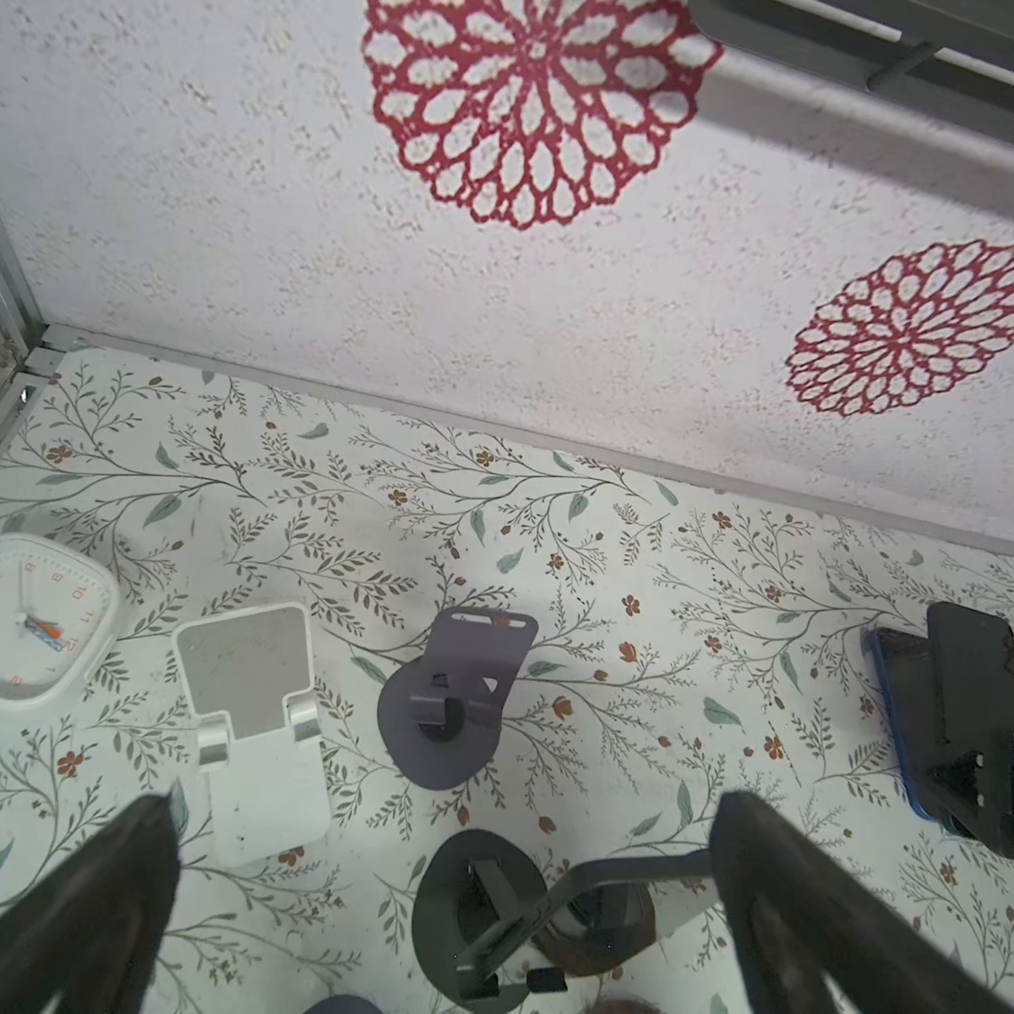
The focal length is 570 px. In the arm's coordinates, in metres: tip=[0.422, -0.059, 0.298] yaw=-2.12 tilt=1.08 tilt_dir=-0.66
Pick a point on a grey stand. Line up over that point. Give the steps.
Grey stand: pixel (465, 688)
Spot straight below the gripper: (362, 888)
Offset right in the image ≈ 0.047 m
Offset up in the image ≈ 0.092 m
Image right, in the arm's axes = (cos(yaw), sin(yaw)) = (cos(-2.12), sin(-2.12)) = (-0.522, -0.853)
Image up, in the arm's axes = (-sin(yaw), cos(yaw)) = (0.853, -0.522)
Move = offset right * image right + offset up * image up = 0.047 * (-0.522, -0.853) + 0.092 * (0.853, -0.522) = (0.054, -0.088) m
Target = tip + move = (0.422, -0.059) + (0.054, -0.088) = (0.476, -0.147) m
Length of the move = sqrt(0.054^2 + (-0.088)^2) = 0.103 m
Lined up before the move (within 0.02 m)? 0.103 >= 0.02, so no
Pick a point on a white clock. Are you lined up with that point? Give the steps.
White clock: pixel (8, 639)
Spot straight below the gripper: (362, 888)
Offset right in the image ≈ -0.216 m
Offset up in the image ≈ 0.111 m
Image right, in the arm's axes = (cos(yaw), sin(yaw)) = (cos(-2.12), sin(-2.12)) = (-0.522, -0.853)
Image up, in the arm's axes = (-sin(yaw), cos(yaw)) = (0.853, -0.522)
Move = offset right * image right + offset up * image up = -0.216 * (-0.522, -0.853) + 0.111 * (0.853, -0.522) = (0.207, 0.126) m
Target = tip + move = (0.422, -0.059) + (0.207, 0.126) = (0.629, 0.067) m
Length of the move = sqrt(0.207^2 + 0.126^2) = 0.242 m
Lined up (within 0.02 m)? 0.242 >= 0.02, so no
